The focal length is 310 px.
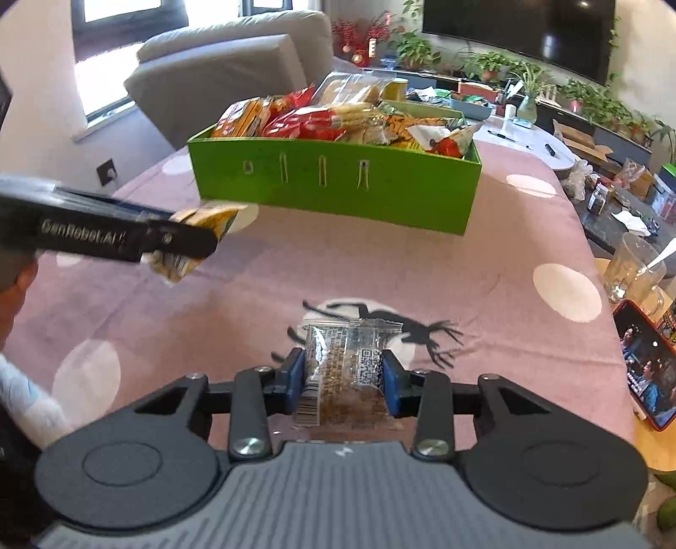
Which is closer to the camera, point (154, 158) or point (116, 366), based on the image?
point (116, 366)

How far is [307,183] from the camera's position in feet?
0.861

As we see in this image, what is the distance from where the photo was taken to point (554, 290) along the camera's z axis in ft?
0.686

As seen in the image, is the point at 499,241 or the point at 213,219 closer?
the point at 213,219

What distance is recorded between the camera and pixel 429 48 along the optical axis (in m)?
1.794

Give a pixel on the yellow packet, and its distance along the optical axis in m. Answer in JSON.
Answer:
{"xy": [211, 219], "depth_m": 0.171}

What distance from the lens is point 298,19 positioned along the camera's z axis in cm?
52.1

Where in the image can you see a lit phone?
(647, 372)

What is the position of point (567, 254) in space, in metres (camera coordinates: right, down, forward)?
(0.214, -0.026, 0.242)

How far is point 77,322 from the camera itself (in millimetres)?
183

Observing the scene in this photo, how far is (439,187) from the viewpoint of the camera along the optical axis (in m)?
0.232

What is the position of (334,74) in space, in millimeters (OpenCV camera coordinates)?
(-10, -277, 357)

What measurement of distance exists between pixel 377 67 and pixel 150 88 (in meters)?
1.992

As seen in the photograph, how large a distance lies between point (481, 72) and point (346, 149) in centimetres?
236.3

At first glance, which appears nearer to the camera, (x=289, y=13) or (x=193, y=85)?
(x=289, y=13)

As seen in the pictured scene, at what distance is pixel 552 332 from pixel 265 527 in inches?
8.39

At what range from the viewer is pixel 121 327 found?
0.183m

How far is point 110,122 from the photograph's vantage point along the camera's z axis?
32.32 inches

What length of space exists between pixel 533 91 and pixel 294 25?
975mm
